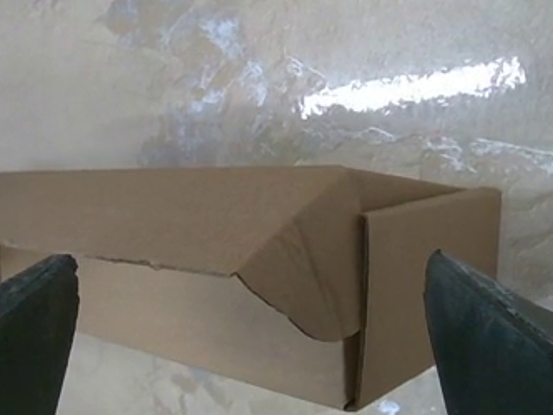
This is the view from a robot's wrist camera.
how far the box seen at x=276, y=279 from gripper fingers 11mm
